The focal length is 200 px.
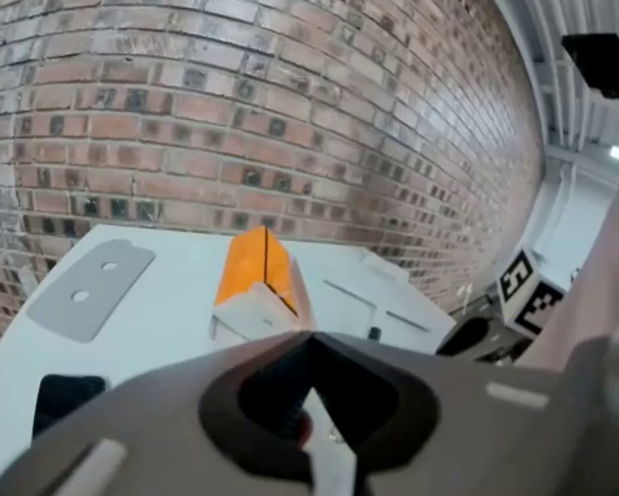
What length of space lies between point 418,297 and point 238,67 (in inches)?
26.06

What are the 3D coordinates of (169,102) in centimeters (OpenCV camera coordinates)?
(-27.4, -28.6, 27.5)

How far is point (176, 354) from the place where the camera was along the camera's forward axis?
177mm

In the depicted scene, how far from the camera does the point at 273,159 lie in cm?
42.6

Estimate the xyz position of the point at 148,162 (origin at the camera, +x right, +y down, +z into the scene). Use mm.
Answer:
(-332, -176, 312)

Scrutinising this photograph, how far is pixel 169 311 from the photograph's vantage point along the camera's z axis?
22.2cm

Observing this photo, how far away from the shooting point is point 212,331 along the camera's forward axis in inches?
8.76

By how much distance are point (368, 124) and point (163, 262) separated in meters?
0.59

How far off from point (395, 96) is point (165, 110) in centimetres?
59.5

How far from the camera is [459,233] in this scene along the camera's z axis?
1.03m

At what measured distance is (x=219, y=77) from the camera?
29.1 centimetres

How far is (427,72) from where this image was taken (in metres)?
0.45

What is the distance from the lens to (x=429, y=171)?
2.182ft

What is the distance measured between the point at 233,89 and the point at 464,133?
92.2cm

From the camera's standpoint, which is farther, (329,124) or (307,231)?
(307,231)

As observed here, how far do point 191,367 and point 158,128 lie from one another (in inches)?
17.59

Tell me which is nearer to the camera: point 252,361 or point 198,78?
point 252,361

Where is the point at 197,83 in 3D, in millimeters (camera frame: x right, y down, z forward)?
(-221, -324, 280)

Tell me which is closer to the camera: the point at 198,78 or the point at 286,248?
the point at 198,78

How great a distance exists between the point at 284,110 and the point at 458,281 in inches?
70.30

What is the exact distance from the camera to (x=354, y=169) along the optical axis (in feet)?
1.74

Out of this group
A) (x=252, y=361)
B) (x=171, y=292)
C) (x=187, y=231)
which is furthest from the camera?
(x=187, y=231)

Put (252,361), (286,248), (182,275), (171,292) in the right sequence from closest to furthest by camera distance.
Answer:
1. (252,361)
2. (171,292)
3. (182,275)
4. (286,248)
